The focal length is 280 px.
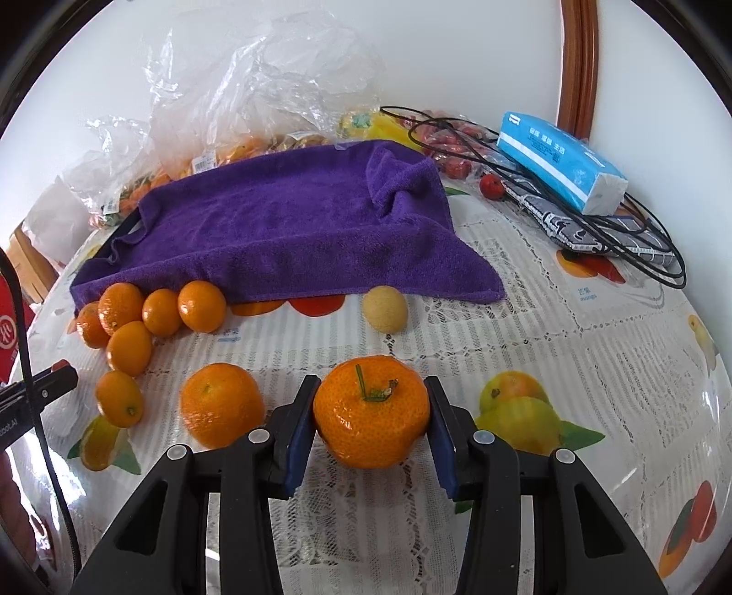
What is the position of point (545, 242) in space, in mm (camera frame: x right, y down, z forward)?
(147, -58, 200)

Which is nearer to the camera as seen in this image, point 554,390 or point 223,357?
point 554,390

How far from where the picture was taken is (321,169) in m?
0.300

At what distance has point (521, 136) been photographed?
25.3 centimetres

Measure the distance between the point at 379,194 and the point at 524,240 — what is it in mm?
124

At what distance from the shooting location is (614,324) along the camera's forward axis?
145 mm

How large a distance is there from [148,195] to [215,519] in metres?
0.396

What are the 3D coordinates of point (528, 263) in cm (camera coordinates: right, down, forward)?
(11.8, -3.6, 18.8)

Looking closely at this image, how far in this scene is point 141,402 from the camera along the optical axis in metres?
0.118

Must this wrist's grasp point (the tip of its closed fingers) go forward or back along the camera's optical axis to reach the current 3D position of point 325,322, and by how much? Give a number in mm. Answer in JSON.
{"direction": "forward", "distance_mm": 35}

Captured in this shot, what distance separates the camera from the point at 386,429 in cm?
8.2

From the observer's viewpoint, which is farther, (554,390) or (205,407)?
(554,390)

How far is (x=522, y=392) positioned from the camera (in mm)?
127

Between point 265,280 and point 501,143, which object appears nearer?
point 265,280

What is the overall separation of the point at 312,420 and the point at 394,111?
46.5 cm

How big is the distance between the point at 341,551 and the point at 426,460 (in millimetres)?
54

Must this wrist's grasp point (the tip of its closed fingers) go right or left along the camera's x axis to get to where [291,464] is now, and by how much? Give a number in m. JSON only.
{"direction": "left", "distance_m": 0.023}

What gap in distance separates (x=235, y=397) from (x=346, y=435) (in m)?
0.053

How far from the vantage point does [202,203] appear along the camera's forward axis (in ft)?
0.955

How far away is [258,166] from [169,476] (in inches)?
13.39

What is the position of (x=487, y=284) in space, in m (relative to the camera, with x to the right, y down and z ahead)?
(0.073, -0.017, 0.167)

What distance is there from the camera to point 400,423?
0.275 feet

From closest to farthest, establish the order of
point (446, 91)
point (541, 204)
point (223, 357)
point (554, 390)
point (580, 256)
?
point (554, 390) → point (223, 357) → point (580, 256) → point (541, 204) → point (446, 91)

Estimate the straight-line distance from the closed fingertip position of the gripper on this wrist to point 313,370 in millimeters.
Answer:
35

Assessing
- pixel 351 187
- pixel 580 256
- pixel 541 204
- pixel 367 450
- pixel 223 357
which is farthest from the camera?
pixel 351 187

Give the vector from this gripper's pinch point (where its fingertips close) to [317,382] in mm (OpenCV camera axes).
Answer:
(-22, -9, -23)

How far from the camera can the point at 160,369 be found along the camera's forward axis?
14.4cm
